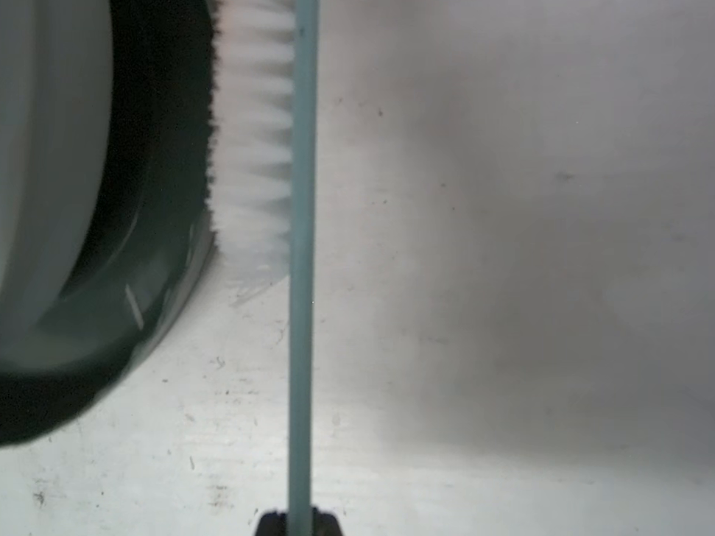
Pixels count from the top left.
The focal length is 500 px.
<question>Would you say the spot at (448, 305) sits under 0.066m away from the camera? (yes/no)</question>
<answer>no</answer>
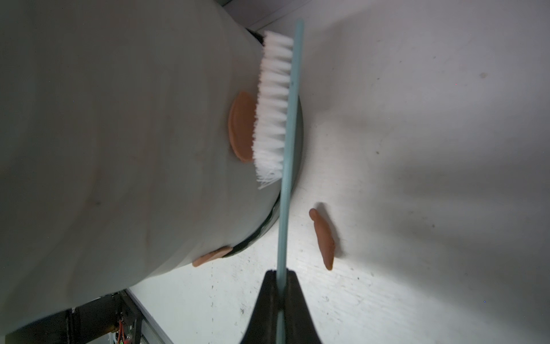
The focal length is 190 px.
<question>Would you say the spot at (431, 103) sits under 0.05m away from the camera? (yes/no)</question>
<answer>no</answer>
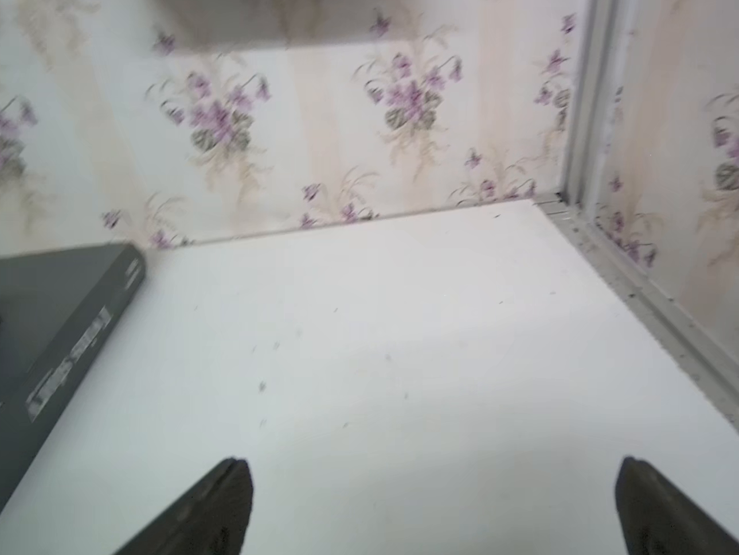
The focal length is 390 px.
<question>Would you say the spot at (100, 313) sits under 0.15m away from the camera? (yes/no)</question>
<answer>no</answer>
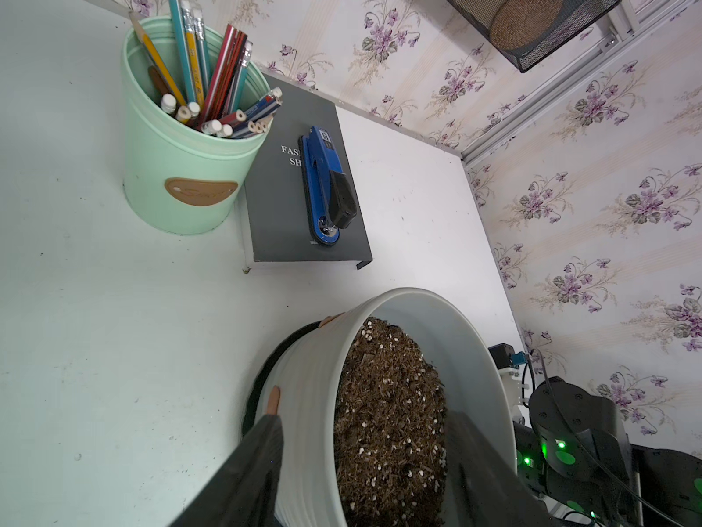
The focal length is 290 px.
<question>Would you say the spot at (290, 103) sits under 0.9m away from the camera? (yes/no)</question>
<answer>yes</answer>
